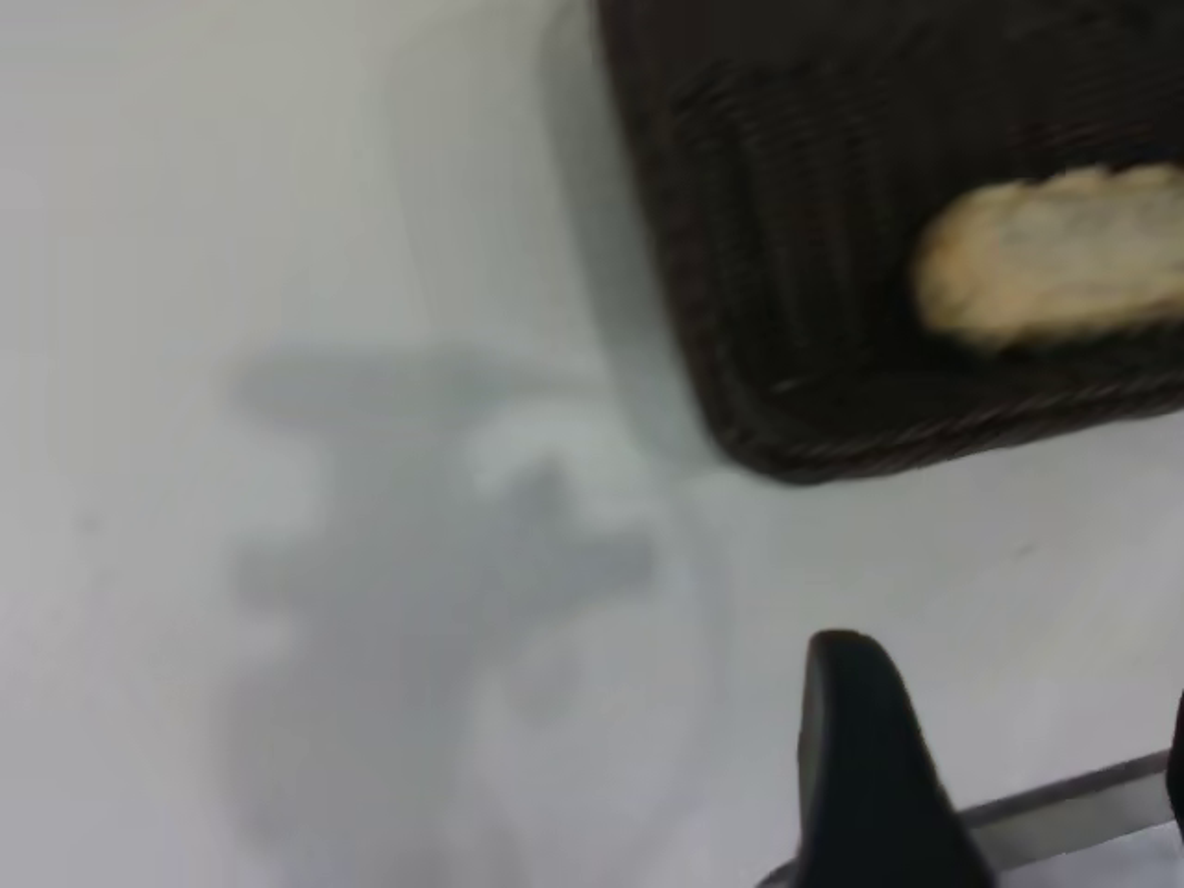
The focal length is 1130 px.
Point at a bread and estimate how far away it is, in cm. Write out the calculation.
Position in the image: (1055, 250)
Opposite edges: (1041, 184), (1065, 339)
Apparent size = √((1065 − 1041)² + (339 − 184)²) = 157 px
True size ≈ 5.8 cm
Distance from the camera = focal length × true size ÷ apparent size = 1130 × 5.8 ÷ 157 = 41.7 cm
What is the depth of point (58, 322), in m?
0.43
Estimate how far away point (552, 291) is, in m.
0.46
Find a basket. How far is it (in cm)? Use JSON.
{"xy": [779, 278], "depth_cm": 45.1}
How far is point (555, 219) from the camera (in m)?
0.46
